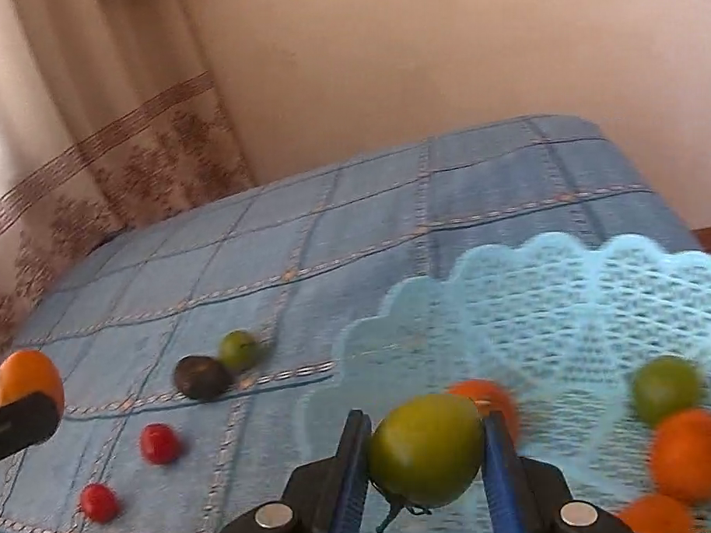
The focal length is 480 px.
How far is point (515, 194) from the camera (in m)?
0.408
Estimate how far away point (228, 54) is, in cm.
110.7
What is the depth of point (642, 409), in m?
0.193
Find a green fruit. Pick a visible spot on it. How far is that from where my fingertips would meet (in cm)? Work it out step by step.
Where the fingertips would meet: pixel (425, 437), depth ≈ 12.9 cm
Green fruit: pixel (425, 448), depth ≈ 10.6 cm
Ahead = object depth - fingertip depth = 10.6 - 12.9 = -2.3 cm
Right of the fingertips ≈ 0.0 cm
Down from the fingertips ≈ -0.4 cm
Distance = sqrt(ahead^2 + right^2 + down^2) = sqrt((-2.3)^2 + 0.0^2 + (-0.4)^2) = 2.3 cm
